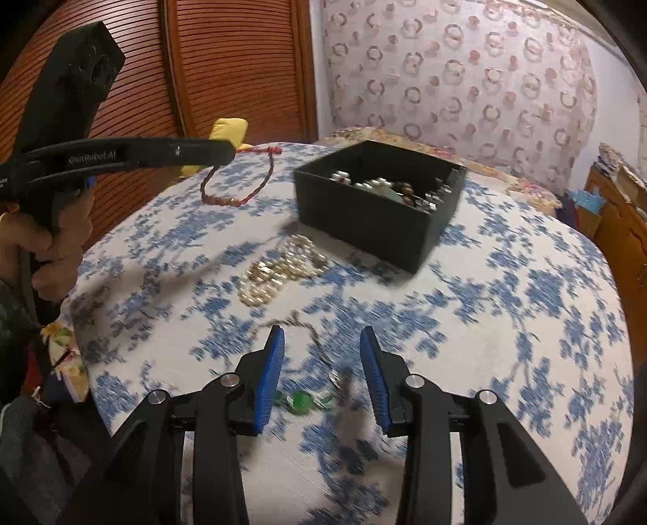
Along the camera's viewing axis, the spot at pixel (438, 353) is 0.14 metres out.
The range from the camera to the spot at pixel (319, 72) is 1.69 metres.
The spot at pixel (508, 136) lies at roughly 1.29 metres from the camera.
Of the spot at pixel (353, 220) and the spot at pixel (310, 450), the one sitting further away is the spot at pixel (353, 220).
The depth at the spot at pixel (216, 465) is 0.04 metres.
In camera coordinates, the spot at pixel (287, 207) has a depth of 0.27 metres.
The Euclidean distance from the spot at pixel (216, 465) to the spot at pixel (438, 353) measures 0.14 metres.
In the real scene, the spot at pixel (310, 450) and the spot at pixel (287, 207) are separated by 0.24 metres, point to point.
